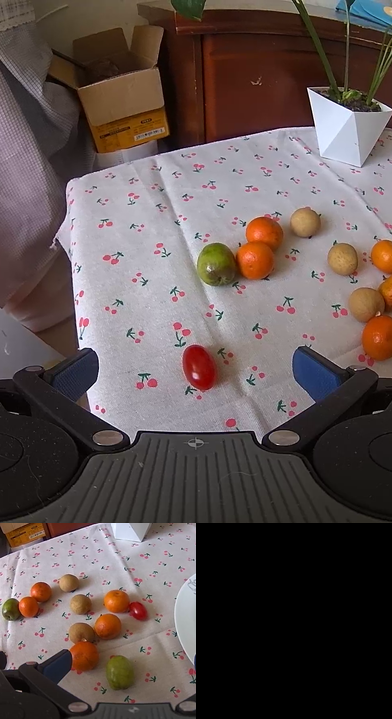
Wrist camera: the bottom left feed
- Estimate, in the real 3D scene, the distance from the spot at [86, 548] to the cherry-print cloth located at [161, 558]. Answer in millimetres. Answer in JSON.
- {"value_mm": 144}
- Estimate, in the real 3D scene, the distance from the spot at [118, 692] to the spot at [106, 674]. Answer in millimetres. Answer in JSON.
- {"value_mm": 24}
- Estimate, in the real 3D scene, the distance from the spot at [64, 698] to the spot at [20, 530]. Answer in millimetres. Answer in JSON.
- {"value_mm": 558}
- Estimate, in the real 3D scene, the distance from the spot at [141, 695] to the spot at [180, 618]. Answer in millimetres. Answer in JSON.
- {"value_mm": 101}
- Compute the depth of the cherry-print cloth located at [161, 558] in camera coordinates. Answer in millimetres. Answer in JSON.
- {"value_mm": 297}
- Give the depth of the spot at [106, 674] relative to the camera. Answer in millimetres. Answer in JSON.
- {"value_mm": 202}
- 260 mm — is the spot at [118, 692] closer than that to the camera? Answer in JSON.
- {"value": true}
